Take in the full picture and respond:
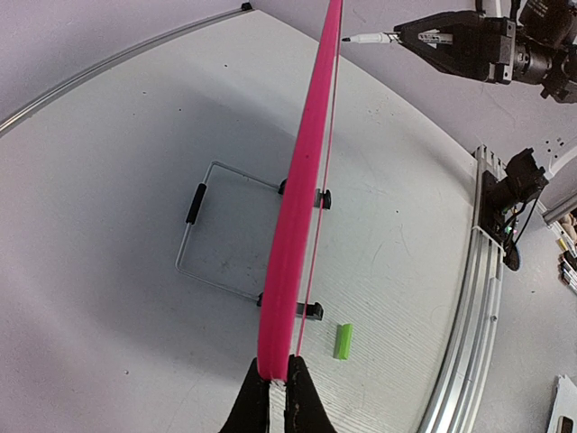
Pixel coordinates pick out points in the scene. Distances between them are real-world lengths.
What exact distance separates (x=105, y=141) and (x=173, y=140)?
0.098 meters

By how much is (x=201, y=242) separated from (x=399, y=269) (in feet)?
0.902

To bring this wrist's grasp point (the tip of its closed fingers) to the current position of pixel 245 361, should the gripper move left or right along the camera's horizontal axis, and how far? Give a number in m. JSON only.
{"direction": "left", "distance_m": 0.037}

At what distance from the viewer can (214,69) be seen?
0.513 m

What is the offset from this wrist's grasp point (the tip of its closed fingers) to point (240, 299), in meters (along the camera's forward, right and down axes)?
(0.232, -0.045, 0.045)

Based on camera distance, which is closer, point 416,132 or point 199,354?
point 199,354

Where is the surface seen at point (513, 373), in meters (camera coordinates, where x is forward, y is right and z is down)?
(0.368, 0.397, 0.276)

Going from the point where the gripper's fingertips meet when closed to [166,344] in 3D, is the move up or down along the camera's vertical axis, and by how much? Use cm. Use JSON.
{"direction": "down", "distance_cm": 8.3}

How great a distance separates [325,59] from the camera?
96 mm

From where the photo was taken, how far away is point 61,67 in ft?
1.285

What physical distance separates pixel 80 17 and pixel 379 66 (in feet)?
2.189

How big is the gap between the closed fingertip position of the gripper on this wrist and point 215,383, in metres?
0.226

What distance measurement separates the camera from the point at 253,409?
0.063m

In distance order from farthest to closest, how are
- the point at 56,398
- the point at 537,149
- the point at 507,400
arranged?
the point at 537,149, the point at 507,400, the point at 56,398

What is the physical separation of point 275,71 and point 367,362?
0.527 metres

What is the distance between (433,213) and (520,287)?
261mm

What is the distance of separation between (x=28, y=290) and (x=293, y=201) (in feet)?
1.127

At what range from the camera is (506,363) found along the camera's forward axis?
1.229 ft

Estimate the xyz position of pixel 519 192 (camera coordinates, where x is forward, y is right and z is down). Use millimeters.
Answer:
(470, 463, -36)

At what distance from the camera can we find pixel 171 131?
1.355 ft

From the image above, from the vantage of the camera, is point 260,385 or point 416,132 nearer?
point 260,385

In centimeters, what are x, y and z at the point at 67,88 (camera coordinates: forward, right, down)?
(39.4, -35.3, -20.2)

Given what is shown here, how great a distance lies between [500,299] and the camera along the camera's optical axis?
1.437 ft

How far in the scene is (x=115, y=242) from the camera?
1.020ft

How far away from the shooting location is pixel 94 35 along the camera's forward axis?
413 millimetres

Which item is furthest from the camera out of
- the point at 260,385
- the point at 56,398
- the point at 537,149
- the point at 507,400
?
the point at 537,149

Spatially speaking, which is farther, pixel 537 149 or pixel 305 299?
pixel 537 149
